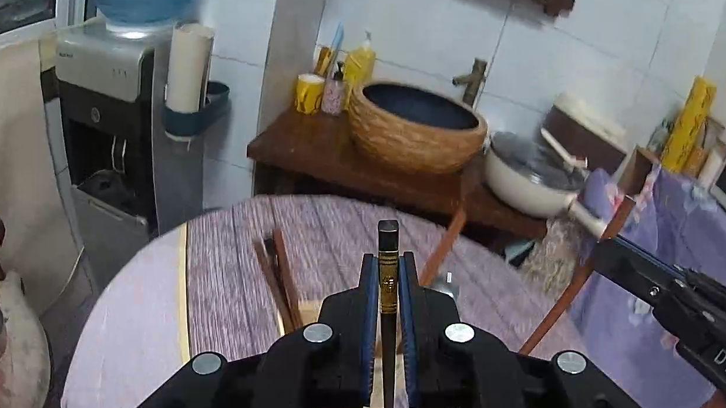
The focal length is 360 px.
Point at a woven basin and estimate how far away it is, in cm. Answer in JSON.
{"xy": [412, 129], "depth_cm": 81.2}
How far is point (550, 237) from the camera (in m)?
0.874
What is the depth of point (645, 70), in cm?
105.6
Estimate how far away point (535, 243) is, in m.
0.890
